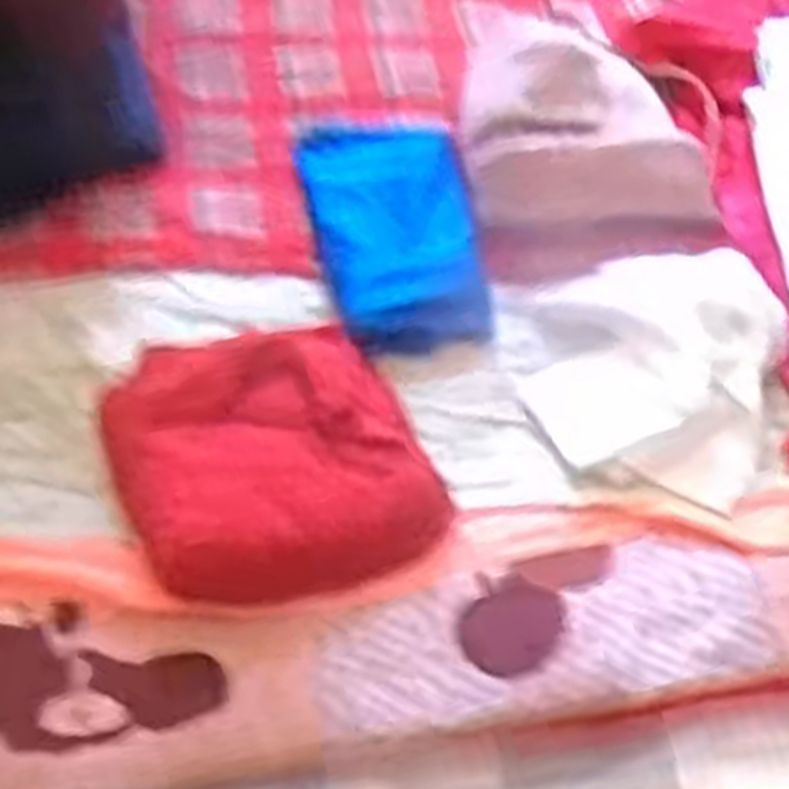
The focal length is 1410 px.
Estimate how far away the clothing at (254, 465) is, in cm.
116.1
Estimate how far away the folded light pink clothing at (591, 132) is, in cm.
138.2
